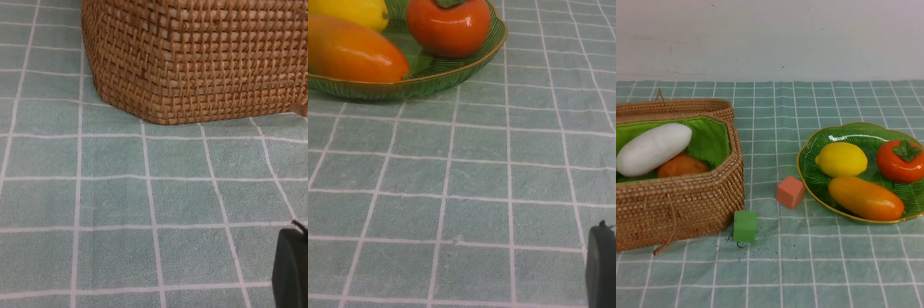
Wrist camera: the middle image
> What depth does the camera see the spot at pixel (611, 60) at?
44.3 centimetres.
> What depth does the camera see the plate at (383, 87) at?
32.7 centimetres.
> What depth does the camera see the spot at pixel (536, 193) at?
28.5 centimetres.
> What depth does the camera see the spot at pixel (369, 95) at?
34.1 centimetres.
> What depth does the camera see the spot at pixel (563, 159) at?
31.4 centimetres.
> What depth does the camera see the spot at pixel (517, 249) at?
24.8 centimetres.
